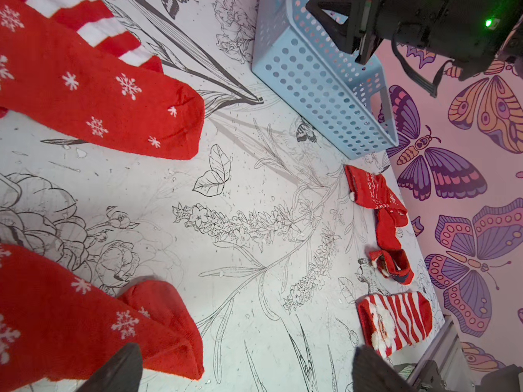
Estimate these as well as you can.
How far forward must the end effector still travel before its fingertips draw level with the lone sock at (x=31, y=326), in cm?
Around 4 centimetres to go.
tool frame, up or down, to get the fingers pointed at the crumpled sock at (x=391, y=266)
It's down.
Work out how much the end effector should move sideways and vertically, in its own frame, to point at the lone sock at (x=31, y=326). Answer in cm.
The gripper should go 12 centimetres to the left and 3 centimetres down.
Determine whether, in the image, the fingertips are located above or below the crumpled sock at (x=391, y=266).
The fingertips appear below the crumpled sock at (x=391, y=266) in the image.
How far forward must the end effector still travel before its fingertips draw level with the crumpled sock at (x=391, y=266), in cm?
Around 28 centimetres to go.
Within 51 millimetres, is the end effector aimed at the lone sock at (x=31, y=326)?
nope
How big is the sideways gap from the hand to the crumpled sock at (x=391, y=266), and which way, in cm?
23 centimetres to the right or so.
